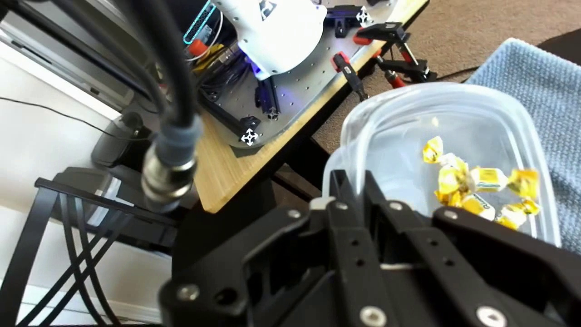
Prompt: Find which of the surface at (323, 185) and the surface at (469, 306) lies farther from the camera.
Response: The surface at (323, 185)

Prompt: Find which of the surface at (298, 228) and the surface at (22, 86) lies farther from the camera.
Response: The surface at (22, 86)

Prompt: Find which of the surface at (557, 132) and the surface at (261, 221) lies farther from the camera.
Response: The surface at (557, 132)

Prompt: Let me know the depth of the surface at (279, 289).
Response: 11.7 centimeters

